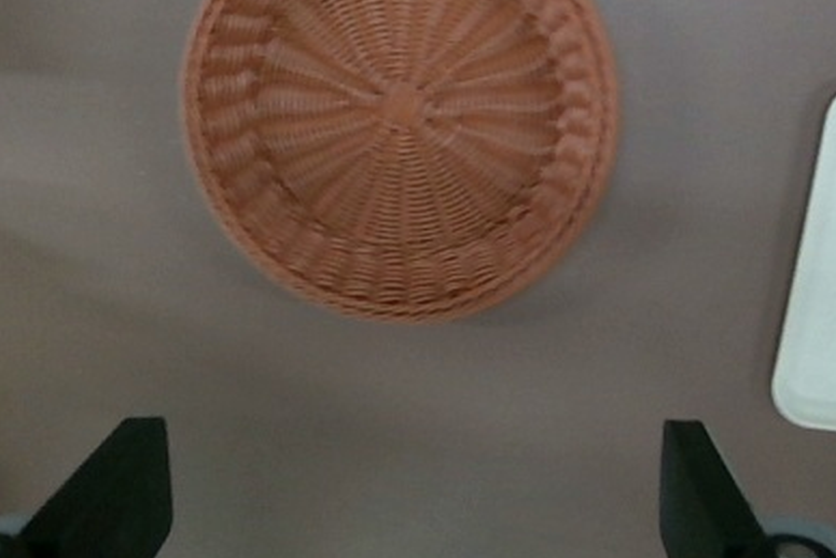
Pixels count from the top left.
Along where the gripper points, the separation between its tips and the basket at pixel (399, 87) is 44.0 centimetres.
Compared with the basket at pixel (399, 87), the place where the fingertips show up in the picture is lower.
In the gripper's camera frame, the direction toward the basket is up.
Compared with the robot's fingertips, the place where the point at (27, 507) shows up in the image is lower.
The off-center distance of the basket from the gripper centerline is 4.5 centimetres left.
